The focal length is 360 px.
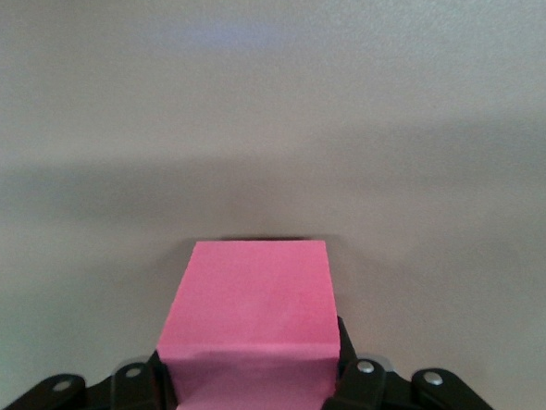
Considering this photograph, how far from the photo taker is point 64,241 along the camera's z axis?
0.640 feet

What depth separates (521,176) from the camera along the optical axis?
6.49 inches

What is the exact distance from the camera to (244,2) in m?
0.150

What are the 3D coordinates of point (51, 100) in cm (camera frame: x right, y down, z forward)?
(-10.4, -4.9, 17.0)

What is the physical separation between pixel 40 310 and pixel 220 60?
0.177 metres

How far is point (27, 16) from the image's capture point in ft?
0.520

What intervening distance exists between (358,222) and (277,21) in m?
0.100

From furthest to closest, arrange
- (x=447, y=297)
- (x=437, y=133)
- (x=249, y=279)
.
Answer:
(x=447, y=297)
(x=437, y=133)
(x=249, y=279)

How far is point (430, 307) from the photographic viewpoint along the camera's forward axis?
0.192 meters

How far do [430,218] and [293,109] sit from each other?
0.283 feet

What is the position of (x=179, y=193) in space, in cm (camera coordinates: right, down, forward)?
(-4.7, -0.6, 18.1)

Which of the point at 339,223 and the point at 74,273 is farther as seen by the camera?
the point at 74,273

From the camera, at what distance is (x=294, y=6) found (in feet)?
0.487

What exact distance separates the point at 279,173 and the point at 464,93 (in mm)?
91

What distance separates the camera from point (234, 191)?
0.178 metres

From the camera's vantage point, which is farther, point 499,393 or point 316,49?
point 499,393

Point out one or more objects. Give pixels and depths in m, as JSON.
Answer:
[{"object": "reddish-pink cube", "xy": [254, 324], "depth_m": 0.119}]

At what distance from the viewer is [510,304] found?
0.188 meters
